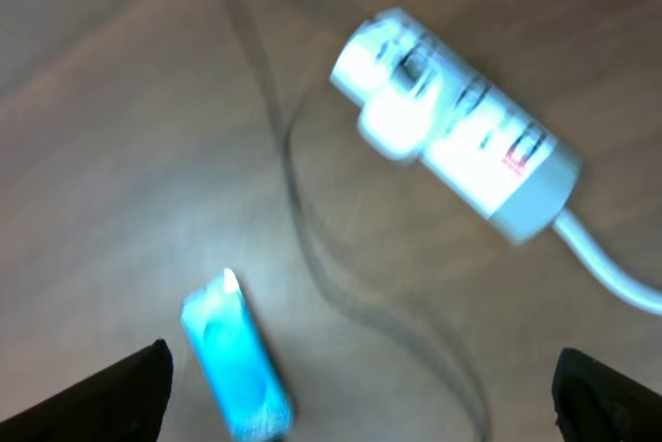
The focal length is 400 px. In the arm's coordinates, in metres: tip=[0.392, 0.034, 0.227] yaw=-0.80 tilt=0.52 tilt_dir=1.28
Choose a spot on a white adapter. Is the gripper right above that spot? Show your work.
White adapter: pixel (438, 117)
Where the gripper would land: (443, 269)
Offset right in the picture ≈ 0.000 m
Offset up in the picture ≈ 0.112 m
Picture right, in the arm's axes = (cos(yaw), sin(yaw)) = (cos(-0.80), sin(-0.80)) = (0.697, -0.717)
Picture up, in the arm's axes = (-sin(yaw), cos(yaw)) = (0.717, 0.697)
Move = offset right × picture right + offset up × picture up = 0.000 × (0.697, -0.717) + 0.112 × (0.717, 0.697) = (0.080, 0.078) m
Goal = tip + move = (0.392, 0.034) + (0.080, 0.078) = (0.472, 0.112) m
Distance to move = √(0.080² + 0.078²) = 0.112 m
Lined up (within 0.02 m)? 0.112 ≥ 0.02, so no
